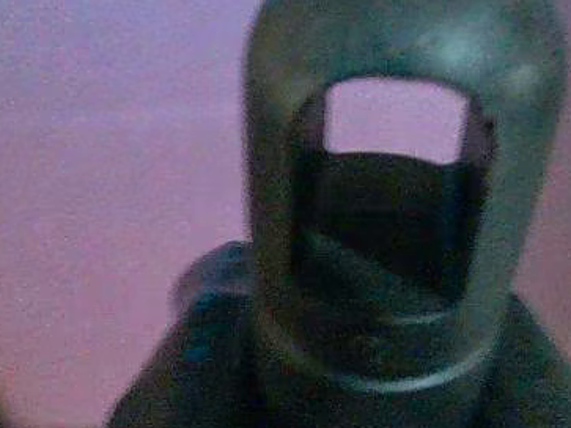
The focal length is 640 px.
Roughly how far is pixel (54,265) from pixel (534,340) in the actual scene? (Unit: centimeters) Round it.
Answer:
Around 42 centimeters.
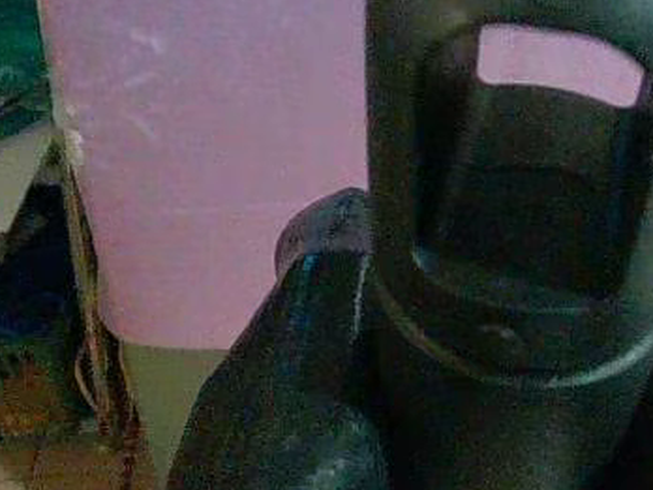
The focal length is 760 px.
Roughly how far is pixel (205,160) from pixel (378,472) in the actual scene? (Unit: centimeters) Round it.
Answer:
Around 42 centimeters.
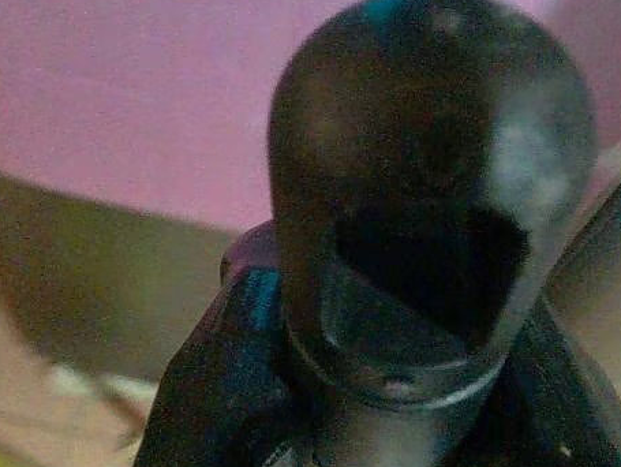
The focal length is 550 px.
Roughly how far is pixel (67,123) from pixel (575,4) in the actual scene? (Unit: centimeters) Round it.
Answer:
Around 35 centimeters.
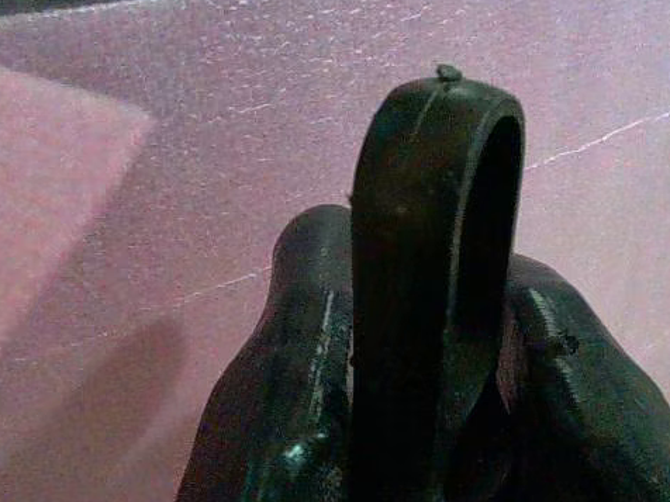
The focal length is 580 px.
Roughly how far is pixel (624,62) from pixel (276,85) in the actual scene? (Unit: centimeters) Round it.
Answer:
Around 14 centimeters.
